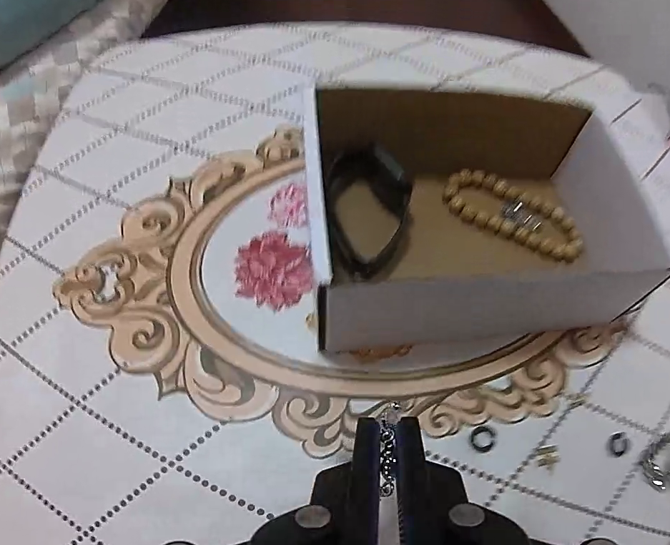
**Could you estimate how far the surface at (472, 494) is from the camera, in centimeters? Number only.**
18.1

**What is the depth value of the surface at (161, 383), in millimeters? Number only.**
203

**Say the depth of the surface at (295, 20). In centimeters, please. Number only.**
117.1

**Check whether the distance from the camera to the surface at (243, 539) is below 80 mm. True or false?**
false

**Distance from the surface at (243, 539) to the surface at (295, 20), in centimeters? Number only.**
133.8

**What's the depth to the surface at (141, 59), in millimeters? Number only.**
341

